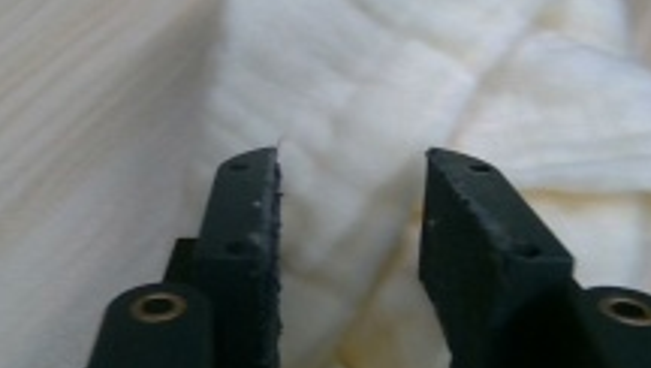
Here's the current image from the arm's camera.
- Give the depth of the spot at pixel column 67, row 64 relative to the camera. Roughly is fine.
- 16 centimeters.
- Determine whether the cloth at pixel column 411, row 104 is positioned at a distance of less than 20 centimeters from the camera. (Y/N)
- Y.
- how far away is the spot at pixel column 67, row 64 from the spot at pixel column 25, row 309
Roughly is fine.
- 6 centimeters.
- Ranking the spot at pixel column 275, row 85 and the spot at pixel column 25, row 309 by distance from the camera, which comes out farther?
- The spot at pixel column 25, row 309.
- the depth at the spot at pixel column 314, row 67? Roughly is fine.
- 10 centimeters.
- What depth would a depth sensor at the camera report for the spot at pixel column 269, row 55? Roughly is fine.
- 10 centimeters.
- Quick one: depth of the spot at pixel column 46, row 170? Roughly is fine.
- 14 centimeters.
